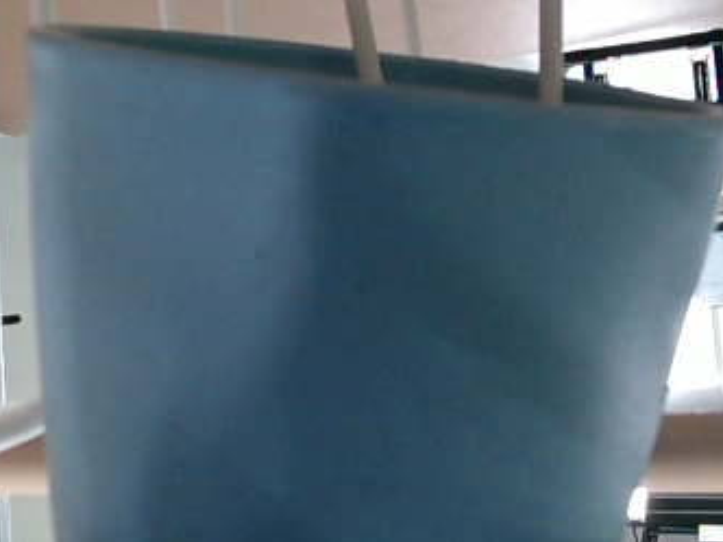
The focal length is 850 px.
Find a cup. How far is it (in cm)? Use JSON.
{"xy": [353, 421], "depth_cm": 8.9}
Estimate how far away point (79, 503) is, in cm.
9.7
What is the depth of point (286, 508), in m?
0.090
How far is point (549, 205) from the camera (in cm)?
8.4
